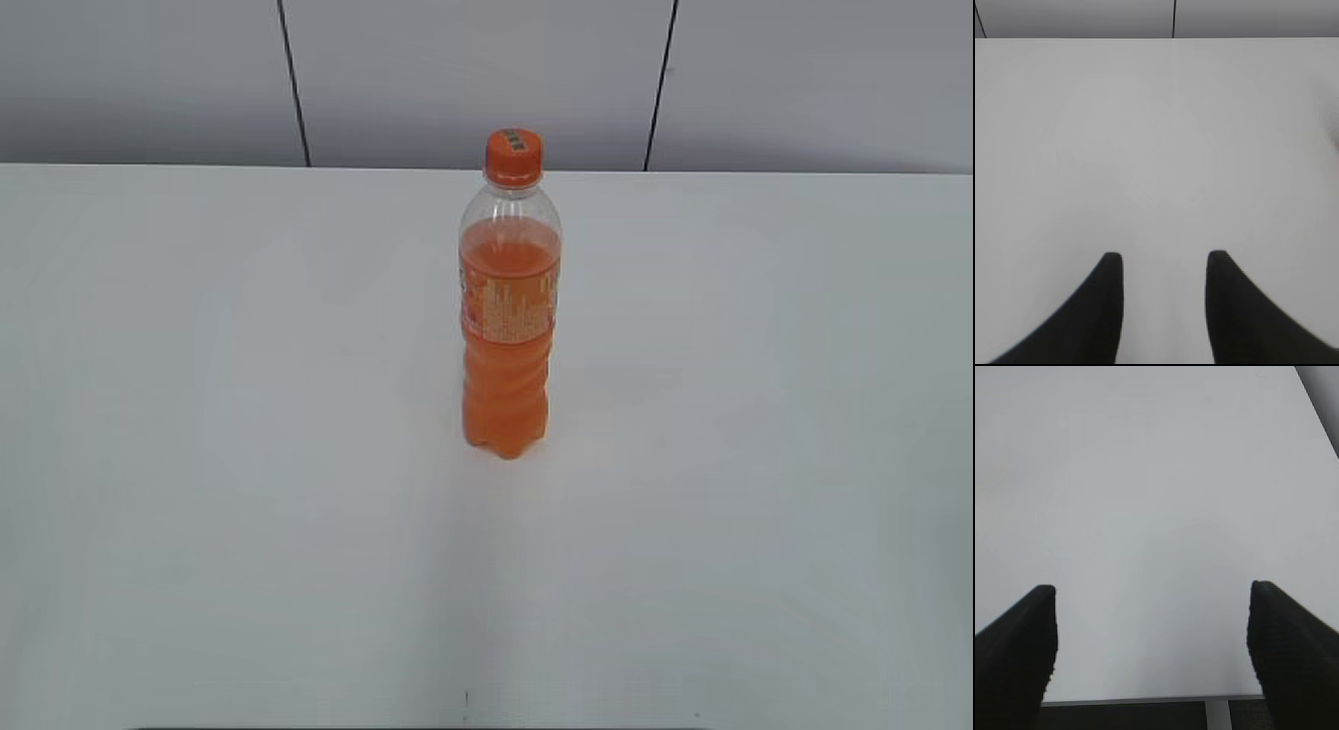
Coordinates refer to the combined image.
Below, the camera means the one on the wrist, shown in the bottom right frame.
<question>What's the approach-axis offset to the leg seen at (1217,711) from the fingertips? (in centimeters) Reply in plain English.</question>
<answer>To be level with the leg seen at (1217,711), the gripper must still advance 16.1 centimeters.</answer>
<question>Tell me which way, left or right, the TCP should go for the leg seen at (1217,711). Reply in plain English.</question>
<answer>With respect to the fingers, the leg seen at (1217,711) is located on the right.</answer>
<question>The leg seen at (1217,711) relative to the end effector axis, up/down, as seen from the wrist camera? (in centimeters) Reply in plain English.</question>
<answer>The gripper's vertical error to the leg seen at (1217,711), expressed in its own frame, is 23.7 centimeters down.</answer>
